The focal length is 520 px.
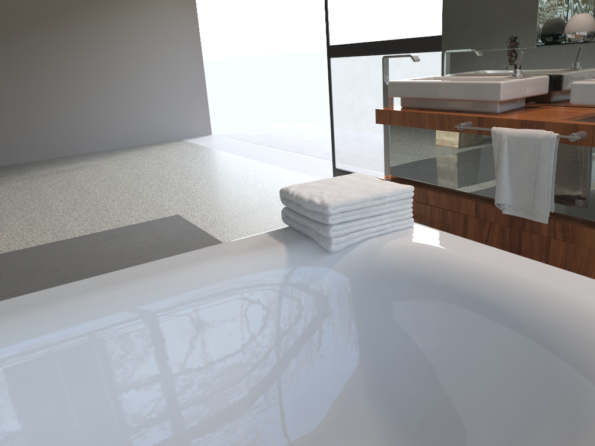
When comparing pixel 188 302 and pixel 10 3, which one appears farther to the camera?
pixel 10 3

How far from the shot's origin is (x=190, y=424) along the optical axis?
4.18ft

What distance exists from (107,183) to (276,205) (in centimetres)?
199

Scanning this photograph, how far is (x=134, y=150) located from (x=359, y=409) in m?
5.96

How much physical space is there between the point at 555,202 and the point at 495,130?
39 cm

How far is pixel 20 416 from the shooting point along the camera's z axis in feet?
3.69

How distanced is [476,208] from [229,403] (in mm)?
1613

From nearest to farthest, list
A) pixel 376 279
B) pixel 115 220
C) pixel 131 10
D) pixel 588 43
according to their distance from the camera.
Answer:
pixel 376 279 < pixel 588 43 < pixel 115 220 < pixel 131 10

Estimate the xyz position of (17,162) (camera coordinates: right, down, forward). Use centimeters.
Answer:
(-344, -67, 632)

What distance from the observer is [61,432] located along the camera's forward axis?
115 cm

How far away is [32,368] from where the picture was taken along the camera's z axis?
3.75 ft

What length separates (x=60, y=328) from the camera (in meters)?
1.18

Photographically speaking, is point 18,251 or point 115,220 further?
point 115,220

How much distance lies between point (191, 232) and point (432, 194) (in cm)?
152

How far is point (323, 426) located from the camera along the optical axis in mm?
1364

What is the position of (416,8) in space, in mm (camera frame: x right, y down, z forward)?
(1268, -2236, 5499)

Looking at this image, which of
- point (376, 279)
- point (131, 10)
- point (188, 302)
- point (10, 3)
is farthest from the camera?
point (131, 10)

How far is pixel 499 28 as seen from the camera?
2646mm

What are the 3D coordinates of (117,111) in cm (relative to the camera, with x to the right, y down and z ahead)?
(-238, -141, 681)

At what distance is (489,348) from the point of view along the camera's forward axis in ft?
3.89

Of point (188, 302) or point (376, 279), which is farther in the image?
point (376, 279)

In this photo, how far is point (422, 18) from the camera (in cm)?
544

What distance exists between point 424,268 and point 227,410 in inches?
24.8
